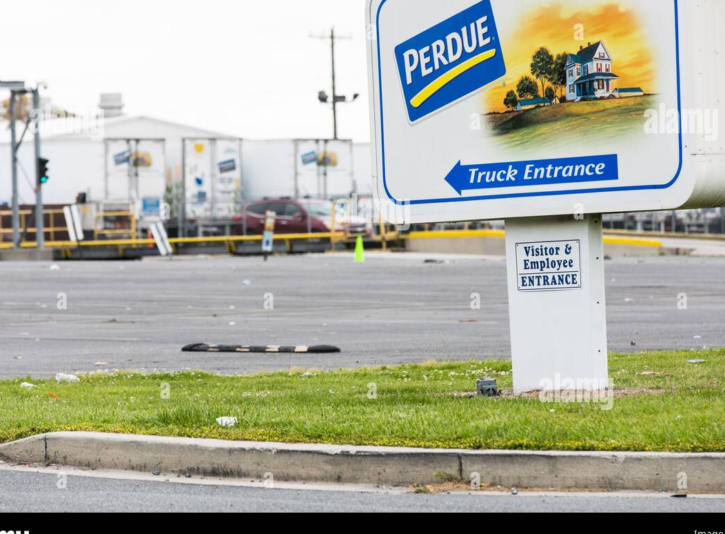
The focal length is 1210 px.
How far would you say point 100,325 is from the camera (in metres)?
18.7

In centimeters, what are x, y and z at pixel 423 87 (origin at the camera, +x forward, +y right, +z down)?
(935, 47, -139)

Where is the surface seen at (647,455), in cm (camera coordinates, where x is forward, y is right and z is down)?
(673, 158, 105)

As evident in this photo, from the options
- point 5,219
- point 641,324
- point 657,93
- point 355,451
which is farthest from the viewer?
point 5,219

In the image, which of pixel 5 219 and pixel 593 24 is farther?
pixel 5 219

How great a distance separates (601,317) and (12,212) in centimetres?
4076

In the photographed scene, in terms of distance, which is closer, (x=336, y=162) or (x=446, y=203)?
(x=446, y=203)

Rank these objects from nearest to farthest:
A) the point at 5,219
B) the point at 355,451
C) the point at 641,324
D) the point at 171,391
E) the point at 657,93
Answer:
the point at 355,451 → the point at 657,93 → the point at 171,391 → the point at 641,324 → the point at 5,219

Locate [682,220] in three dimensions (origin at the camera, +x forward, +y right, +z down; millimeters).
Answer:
(49176, 13051, -1896)

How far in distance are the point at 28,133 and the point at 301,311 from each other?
45252 mm

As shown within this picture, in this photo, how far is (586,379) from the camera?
9066mm

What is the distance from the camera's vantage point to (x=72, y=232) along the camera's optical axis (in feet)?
137

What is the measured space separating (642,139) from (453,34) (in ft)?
5.42

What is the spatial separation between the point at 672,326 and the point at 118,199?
39.8 metres

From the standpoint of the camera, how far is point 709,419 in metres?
7.46

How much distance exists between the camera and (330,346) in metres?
14.6

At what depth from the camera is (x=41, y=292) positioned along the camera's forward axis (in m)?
25.0

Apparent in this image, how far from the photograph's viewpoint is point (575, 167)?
8904 millimetres

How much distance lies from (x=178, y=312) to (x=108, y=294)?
4137 mm

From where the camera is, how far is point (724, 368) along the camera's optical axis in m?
10.4

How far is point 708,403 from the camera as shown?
8.18 m

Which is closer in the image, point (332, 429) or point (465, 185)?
point (332, 429)

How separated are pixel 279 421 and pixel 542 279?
2411 millimetres
